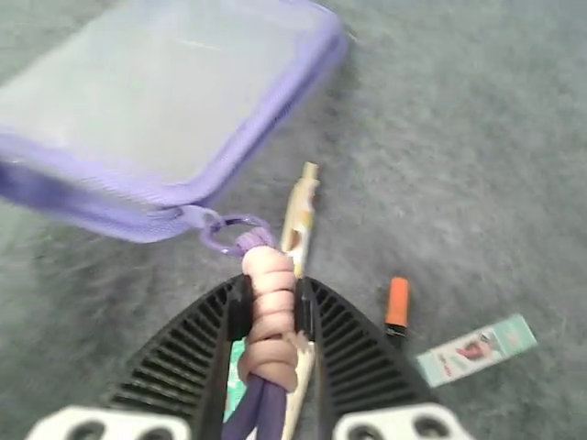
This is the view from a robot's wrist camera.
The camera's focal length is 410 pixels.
[request] Please give distance of the pink braided toggle near x=270, y=303 from the point at x=402, y=254. (Unit: centimetres)
[reply] About 13.9 cm.
[request] Please give distance of the point at x=279, y=229 from the point at x=511, y=412. (Unit: centimetres)
[reply] About 15.9 cm.
[request] Please give distance of the point at x=359, y=60 from the flat teal strip near x=477, y=349. (Unit: centimetres)
[reply] About 20.5 cm.
[request] Please give distance of the point at x=501, y=139 from the point at x=460, y=236. (Unit: centimetres)
[reply] About 7.5 cm.
[request] For this image, determine the depth of the point at x=460, y=236. (Unit: centimetres)
[reply] About 24.9 cm.
[request] What depth would a depth sensor at the camera report for the flat teal strip near x=477, y=349? (Unit: centimetres)
[reply] About 21.1 cm.
[request] What distance separates the pink braided toggle near x=270, y=303 from the camera? (Unit: centimetres)
[reply] About 12.6 cm.
